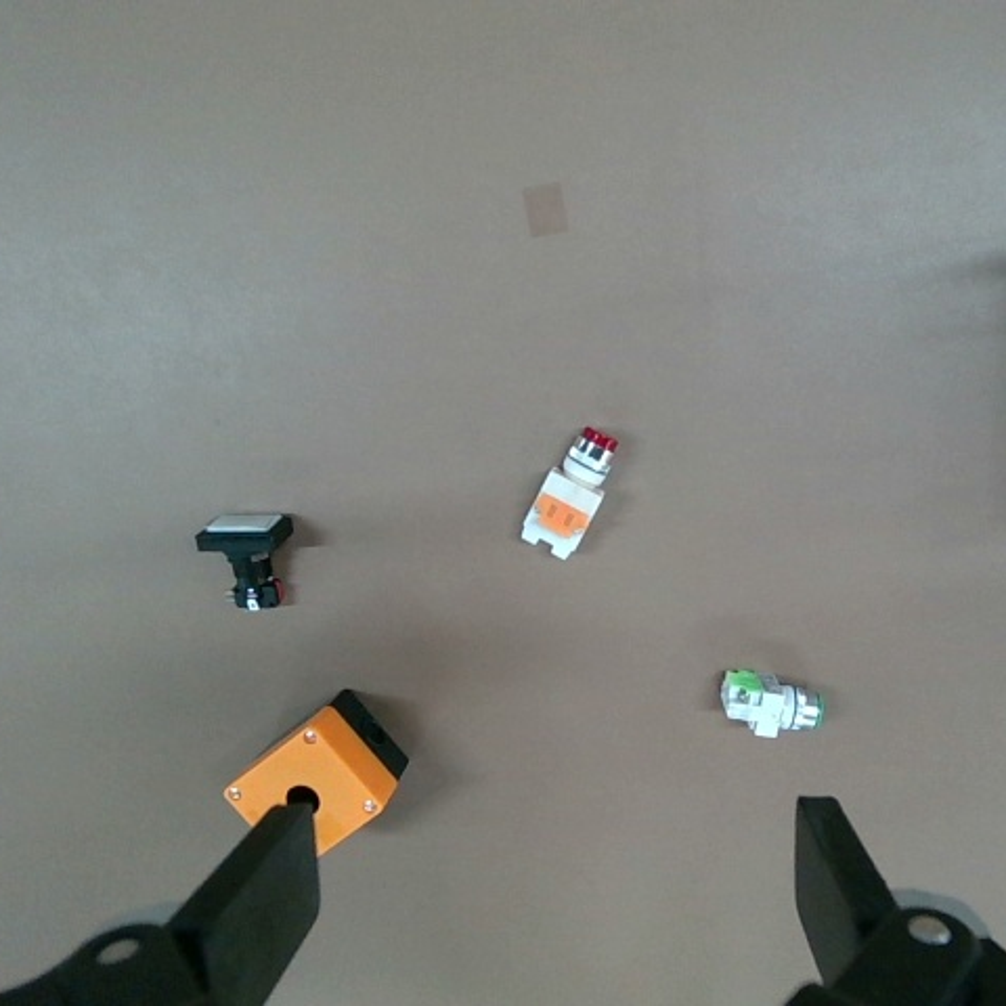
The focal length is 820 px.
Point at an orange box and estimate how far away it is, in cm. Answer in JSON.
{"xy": [315, 772], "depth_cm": 50.4}
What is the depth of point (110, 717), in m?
0.571
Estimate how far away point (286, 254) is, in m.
0.509
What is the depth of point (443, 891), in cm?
59.0
